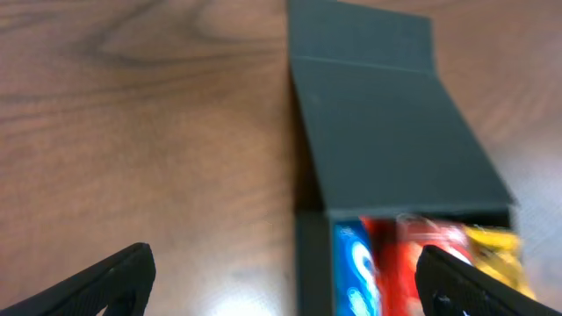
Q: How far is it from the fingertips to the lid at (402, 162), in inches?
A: 7.9 in.
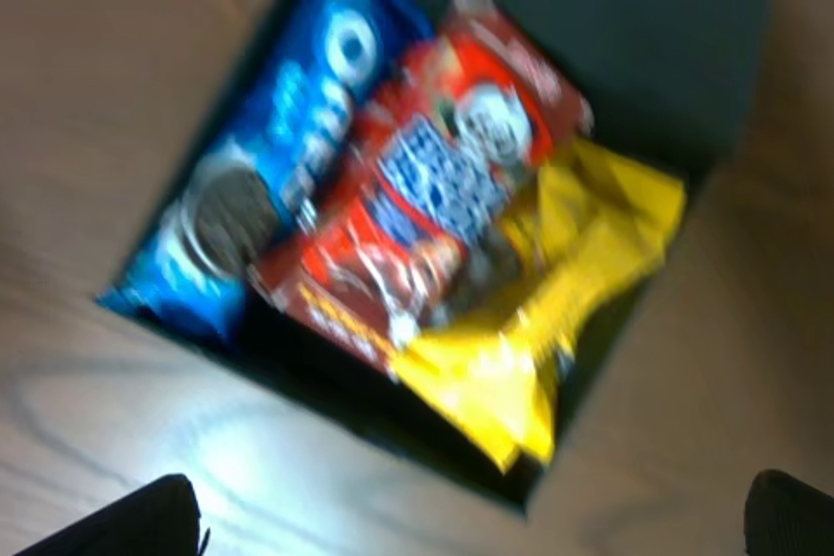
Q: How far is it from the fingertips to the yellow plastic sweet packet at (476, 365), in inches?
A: 4.7 in.
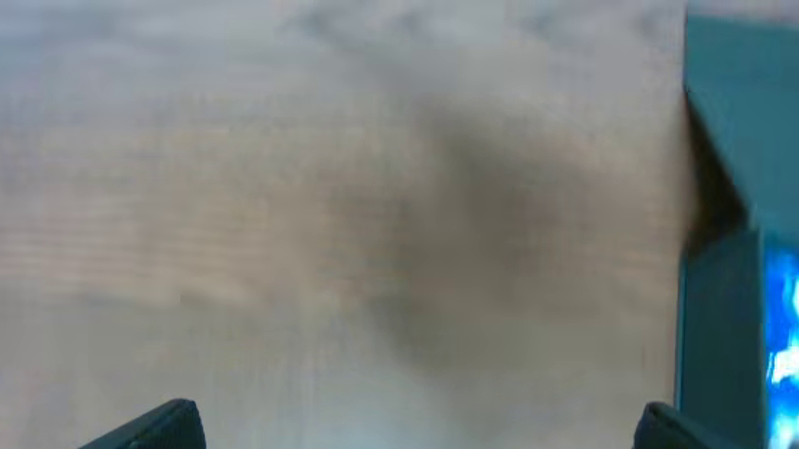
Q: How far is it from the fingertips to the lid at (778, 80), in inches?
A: 17.7 in.
